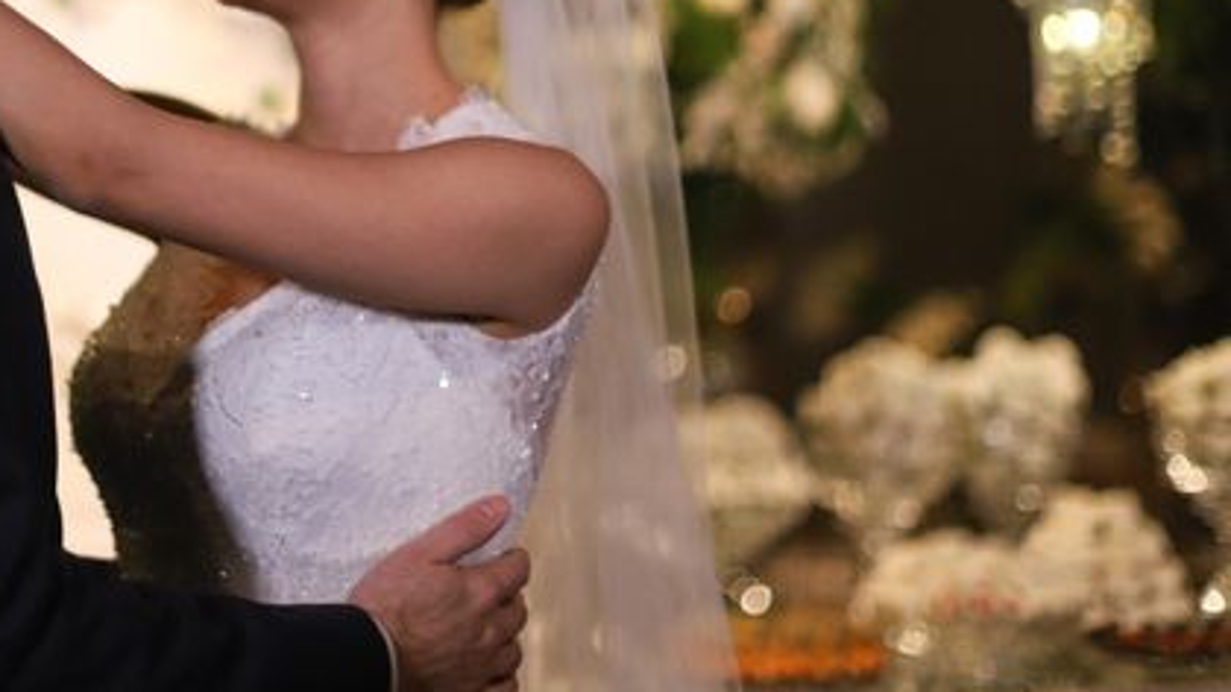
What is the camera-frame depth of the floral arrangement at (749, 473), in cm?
449.2
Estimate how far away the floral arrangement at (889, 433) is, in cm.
474.6
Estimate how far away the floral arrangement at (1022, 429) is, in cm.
459.8
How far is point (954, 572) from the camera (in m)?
4.04
